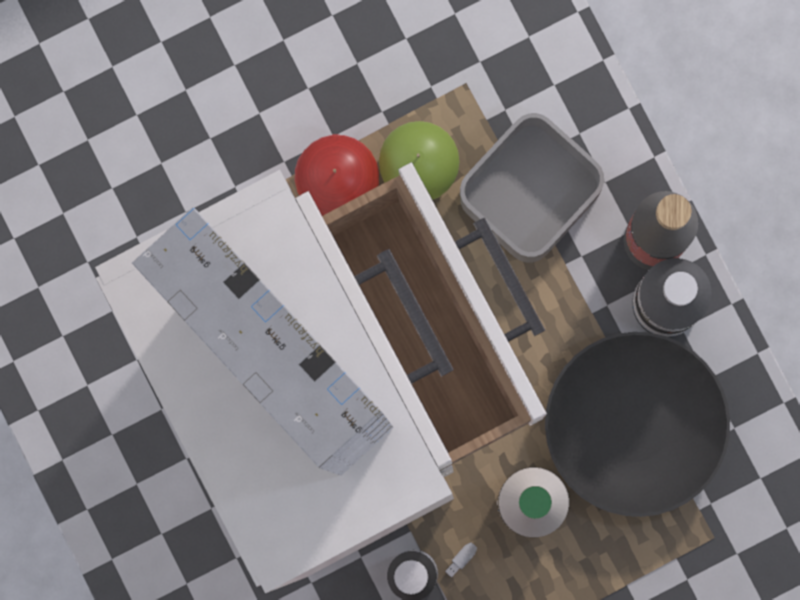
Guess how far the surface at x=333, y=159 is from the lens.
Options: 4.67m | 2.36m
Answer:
2.36m
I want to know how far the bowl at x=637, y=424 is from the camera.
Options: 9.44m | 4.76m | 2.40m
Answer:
2.40m
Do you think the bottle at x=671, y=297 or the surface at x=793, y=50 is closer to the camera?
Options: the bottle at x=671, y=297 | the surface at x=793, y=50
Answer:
the bottle at x=671, y=297
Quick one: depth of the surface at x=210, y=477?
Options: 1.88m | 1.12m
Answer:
1.88m
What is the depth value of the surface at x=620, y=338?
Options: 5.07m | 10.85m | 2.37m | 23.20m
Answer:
2.37m
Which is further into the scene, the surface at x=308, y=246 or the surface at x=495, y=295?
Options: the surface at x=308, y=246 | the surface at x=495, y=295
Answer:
the surface at x=495, y=295
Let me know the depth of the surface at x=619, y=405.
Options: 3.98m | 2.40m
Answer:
2.40m
